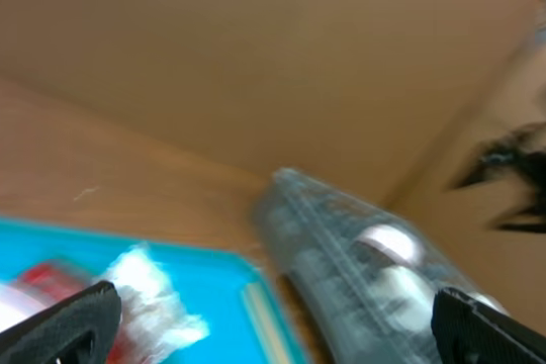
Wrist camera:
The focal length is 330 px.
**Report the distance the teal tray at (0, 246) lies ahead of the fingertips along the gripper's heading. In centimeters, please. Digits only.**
14.7

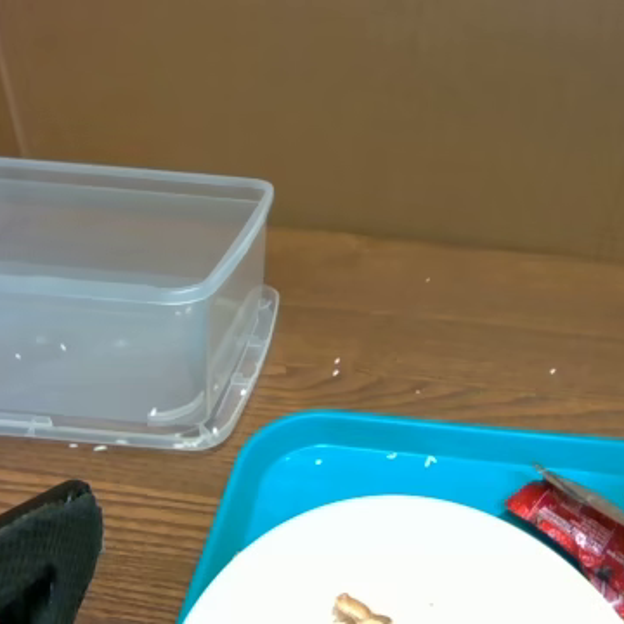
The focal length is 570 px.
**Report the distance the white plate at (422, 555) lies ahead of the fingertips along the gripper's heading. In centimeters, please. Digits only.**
11.5

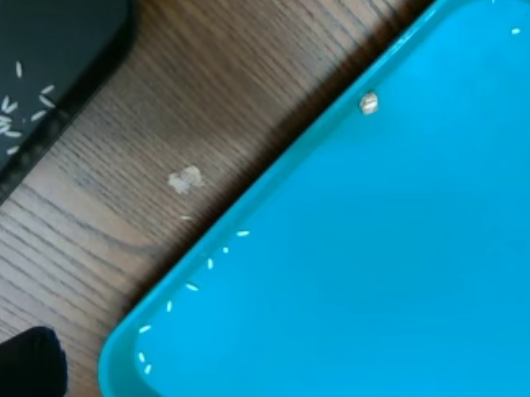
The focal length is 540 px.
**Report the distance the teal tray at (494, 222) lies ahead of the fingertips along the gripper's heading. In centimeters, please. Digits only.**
16.8

